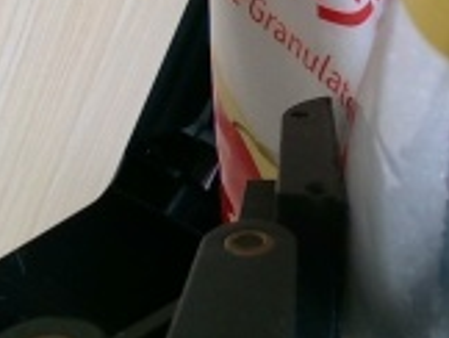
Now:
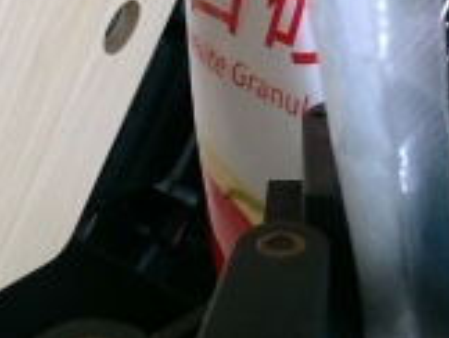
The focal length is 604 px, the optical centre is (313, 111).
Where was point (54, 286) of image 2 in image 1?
[88, 228]
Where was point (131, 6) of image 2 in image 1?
out of view
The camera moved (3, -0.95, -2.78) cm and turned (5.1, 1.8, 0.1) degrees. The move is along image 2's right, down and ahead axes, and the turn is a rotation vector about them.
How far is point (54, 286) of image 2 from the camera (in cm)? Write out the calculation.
Match in image 1: (88, 228)
Lens distortion: small
Without the rotation = (88, 228) rotated by (-5.1, -1.8, -0.1) degrees = (61, 287)
Shift in x = 61 - 54 = 7 px, too small to triangulate
Depth: about 132.3 cm
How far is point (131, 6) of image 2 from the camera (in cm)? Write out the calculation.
Match in image 1: out of view, so can't triangulate
Depth: about 49.4 cm
